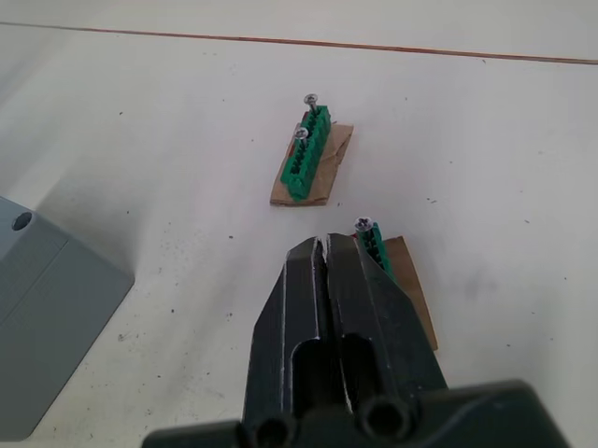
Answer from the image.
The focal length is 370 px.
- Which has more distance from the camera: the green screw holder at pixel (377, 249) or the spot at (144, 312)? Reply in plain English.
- The more distant is the spot at (144, 312).
